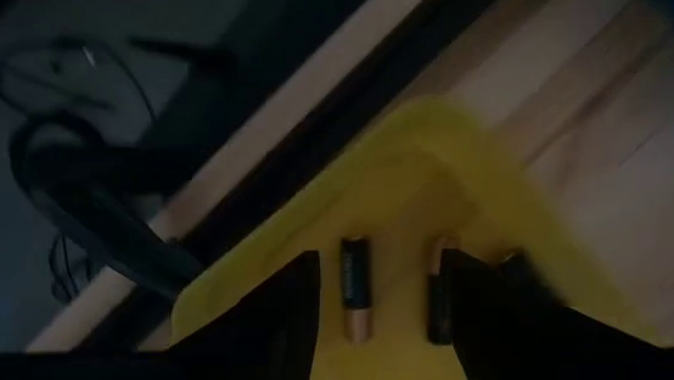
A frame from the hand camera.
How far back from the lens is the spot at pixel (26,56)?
66.9 cm
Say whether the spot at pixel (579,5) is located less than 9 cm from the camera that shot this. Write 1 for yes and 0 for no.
0
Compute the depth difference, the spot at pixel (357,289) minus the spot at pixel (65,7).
-46.7 cm
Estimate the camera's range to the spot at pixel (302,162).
18.7 cm
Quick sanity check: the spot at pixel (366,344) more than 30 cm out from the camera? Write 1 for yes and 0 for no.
0
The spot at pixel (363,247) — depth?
18.6 cm
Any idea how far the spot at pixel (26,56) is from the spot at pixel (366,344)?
77.5 cm
